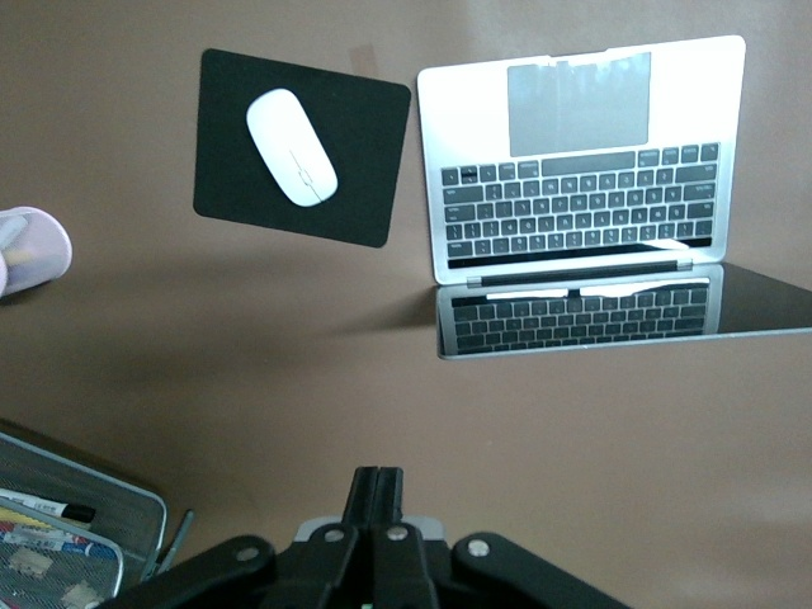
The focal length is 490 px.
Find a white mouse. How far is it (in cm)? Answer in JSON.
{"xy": [292, 146], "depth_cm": 46.9}
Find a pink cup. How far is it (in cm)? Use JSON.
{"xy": [32, 251], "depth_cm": 48.4}
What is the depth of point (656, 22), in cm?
44.7
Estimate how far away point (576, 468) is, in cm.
59.1
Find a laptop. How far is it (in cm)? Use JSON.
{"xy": [577, 178], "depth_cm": 48.5}
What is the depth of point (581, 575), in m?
0.639
